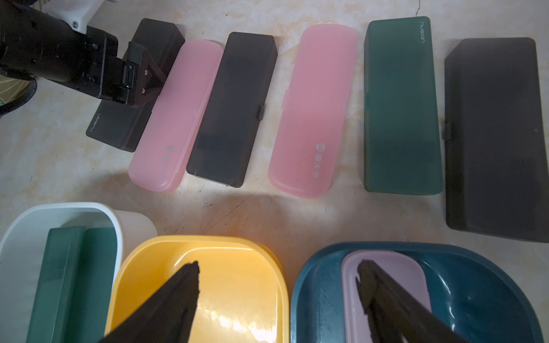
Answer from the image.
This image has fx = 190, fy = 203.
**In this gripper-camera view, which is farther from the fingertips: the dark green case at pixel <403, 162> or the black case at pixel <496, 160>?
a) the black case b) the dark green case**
a

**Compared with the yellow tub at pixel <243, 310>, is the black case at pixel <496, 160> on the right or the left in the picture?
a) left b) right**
b

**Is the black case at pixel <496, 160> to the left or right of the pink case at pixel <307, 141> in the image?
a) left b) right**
b

